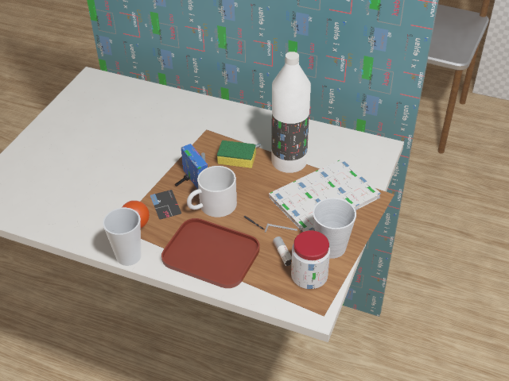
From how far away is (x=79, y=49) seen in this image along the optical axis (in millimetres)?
3717

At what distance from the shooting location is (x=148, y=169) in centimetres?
178.3

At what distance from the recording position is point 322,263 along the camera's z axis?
57.20 inches

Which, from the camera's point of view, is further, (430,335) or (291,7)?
(430,335)

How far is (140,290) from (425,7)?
145.7 centimetres

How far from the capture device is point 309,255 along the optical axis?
56.52 inches

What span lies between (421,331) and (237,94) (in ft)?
3.449

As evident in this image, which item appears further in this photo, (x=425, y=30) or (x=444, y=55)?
(x=444, y=55)

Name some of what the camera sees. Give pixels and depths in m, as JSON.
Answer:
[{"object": "sponge", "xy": [236, 154], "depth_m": 1.769}, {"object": "cup", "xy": [126, 241], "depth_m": 1.497}]

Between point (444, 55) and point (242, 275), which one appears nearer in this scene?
point (242, 275)

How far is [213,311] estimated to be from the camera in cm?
252.2

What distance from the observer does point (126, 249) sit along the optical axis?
1.517 m

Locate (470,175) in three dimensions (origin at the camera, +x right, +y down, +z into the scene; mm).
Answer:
(901, -65, 3004)

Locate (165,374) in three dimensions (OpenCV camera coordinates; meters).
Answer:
(-0.292, 0.600, 2.346)

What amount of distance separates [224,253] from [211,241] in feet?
0.151

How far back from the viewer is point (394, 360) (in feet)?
7.778

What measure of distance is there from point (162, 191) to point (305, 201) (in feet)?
1.122

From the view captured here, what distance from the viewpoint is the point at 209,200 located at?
1628 mm
